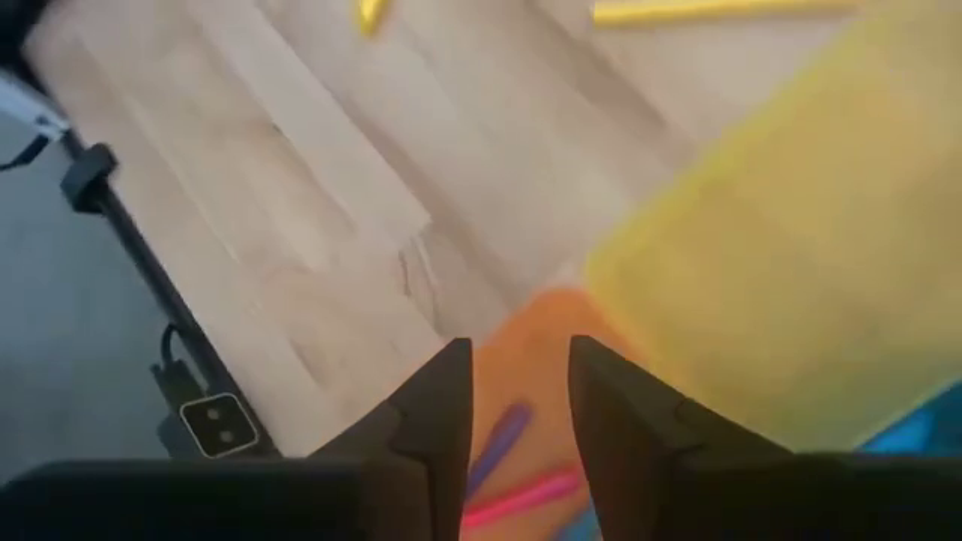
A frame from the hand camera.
The purple marker at pixel (x=508, y=427) closer than 400 millimeters to the fingertips? Answer yes or no.
=> Yes.
In gripper-forward terms, how far away is the yellow marker at pixel (x=369, y=21) from the tips? Reply in plain English.
=> Looks like 276 millimeters.
What's the offset between my fingertips and the pink marker at pixel (x=559, y=483), per axis of my own frame? Reply in plain English.
=> Move the gripper 37 millimeters to the right, 155 millimeters down and 123 millimeters forward.
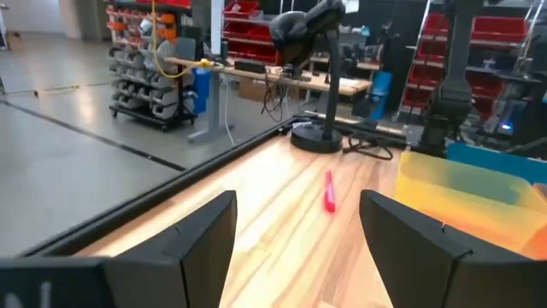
The pink marker closer than 700 millimeters to the fingertips? Answer yes or no.
=> Yes.
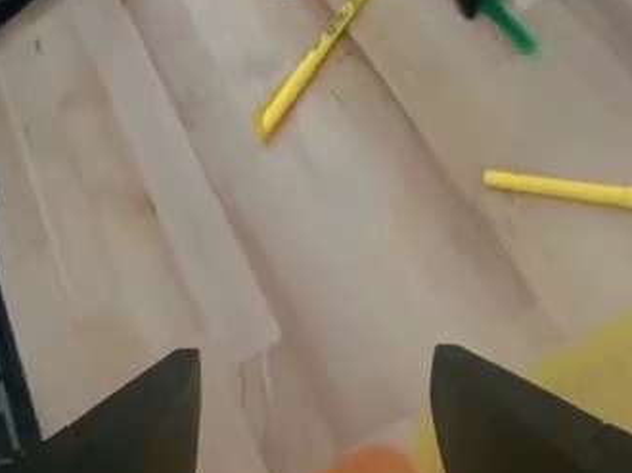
The yellow marker at pixel (x=290, y=89) closer than 300 millimeters to the fingertips? Answer yes or no.
=> No.
